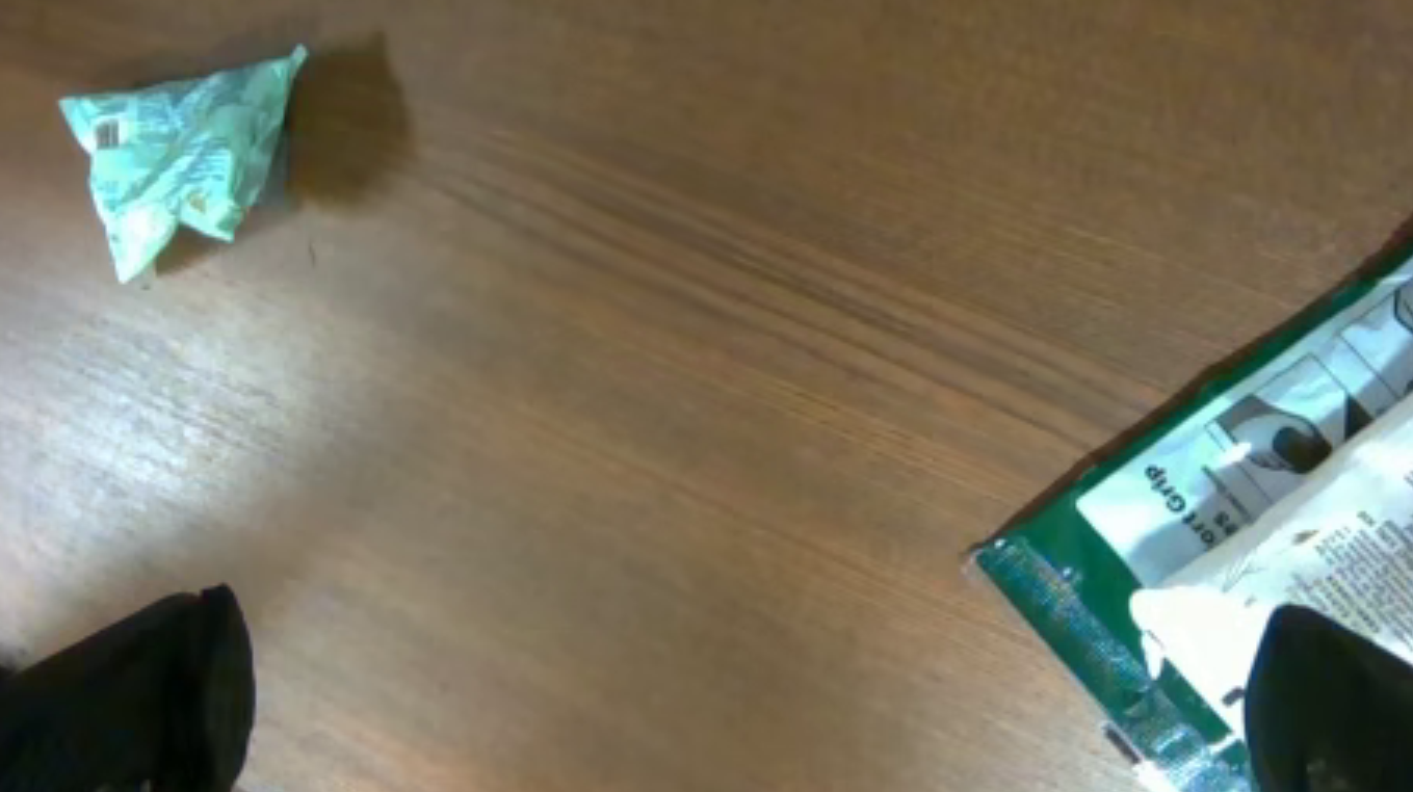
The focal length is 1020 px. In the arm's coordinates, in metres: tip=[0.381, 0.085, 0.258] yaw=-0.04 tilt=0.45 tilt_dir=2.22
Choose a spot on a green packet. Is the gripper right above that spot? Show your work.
Green packet: pixel (182, 138)
Spot straight below the gripper: (956, 331)
Offset right in the picture ≈ -0.298 m
Offset up in the picture ≈ 0.067 m
Picture right, in the arm's axes = (cos(yaw), sin(yaw)) = (cos(-0.04), sin(-0.04)) = (0.999, -0.040)
Picture up, in the arm's axes = (-sin(yaw), cos(yaw)) = (0.040, 0.999)
Move = offset right · picture right + offset up · picture up = -0.298 · (0.999, -0.040) + 0.067 · (0.040, 0.999) = (-0.295, 0.079) m
Target = tip + move = (0.381, 0.085) + (-0.295, 0.079) = (0.086, 0.164) m
Distance to move = √((-0.295)² + 0.079²) = 0.305 m
Lined up (within 0.02 m)? 0.305 ≥ 0.02, so no
